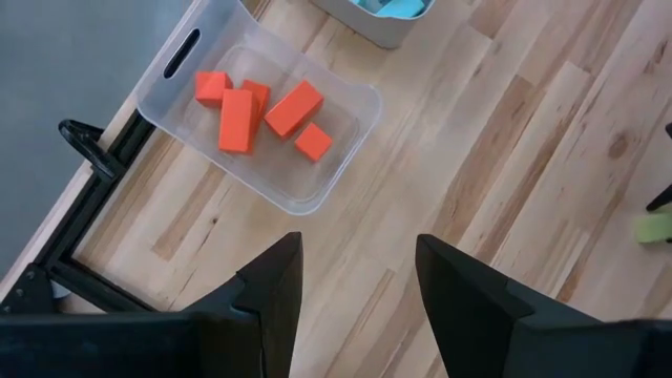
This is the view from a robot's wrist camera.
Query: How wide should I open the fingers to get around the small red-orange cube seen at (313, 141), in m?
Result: 0.032 m
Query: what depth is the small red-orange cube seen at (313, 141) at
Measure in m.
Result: 0.357 m
